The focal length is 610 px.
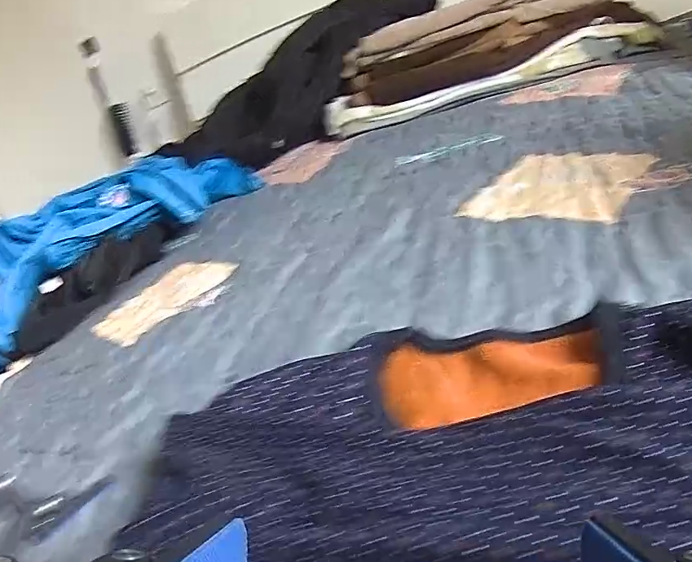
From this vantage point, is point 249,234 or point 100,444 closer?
point 100,444

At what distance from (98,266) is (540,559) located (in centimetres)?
86.9

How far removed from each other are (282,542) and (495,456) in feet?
0.366

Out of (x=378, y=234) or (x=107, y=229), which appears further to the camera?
(x=107, y=229)

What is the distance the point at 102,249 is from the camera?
0.933 meters

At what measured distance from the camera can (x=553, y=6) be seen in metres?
1.123

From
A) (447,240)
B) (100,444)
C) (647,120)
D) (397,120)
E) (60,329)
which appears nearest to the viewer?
(100,444)

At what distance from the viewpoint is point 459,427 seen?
0.301m

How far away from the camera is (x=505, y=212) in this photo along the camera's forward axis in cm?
59.1

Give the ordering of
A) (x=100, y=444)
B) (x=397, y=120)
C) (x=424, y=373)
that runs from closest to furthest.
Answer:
(x=424, y=373), (x=100, y=444), (x=397, y=120)

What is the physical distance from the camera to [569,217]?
528mm

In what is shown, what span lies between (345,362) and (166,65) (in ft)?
5.518

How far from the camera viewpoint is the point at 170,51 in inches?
66.94

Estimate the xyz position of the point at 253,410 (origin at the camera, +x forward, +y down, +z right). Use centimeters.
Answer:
(37.4, 8.0, -6.0)

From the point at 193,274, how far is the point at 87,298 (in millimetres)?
221

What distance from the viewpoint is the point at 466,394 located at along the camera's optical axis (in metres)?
0.347

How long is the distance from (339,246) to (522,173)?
0.228 meters

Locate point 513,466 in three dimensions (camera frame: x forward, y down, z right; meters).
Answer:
(0.259, 0.084, 0.076)

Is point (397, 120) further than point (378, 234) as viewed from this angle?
Yes

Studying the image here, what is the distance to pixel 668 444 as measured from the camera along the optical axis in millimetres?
232

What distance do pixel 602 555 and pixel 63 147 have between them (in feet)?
7.439

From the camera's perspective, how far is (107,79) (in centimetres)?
186.4

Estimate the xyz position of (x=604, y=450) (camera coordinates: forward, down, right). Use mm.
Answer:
(243, 73, 114)
